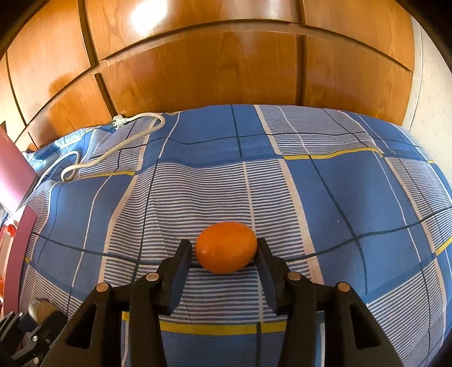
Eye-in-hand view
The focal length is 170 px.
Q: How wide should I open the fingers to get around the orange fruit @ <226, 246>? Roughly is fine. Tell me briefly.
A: The orange fruit @ <226, 246> has a width of 39 millimetres.
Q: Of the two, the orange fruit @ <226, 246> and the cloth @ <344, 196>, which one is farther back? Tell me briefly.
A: Comparing the cloth @ <344, 196> and the orange fruit @ <226, 246>, the more distant object is the cloth.
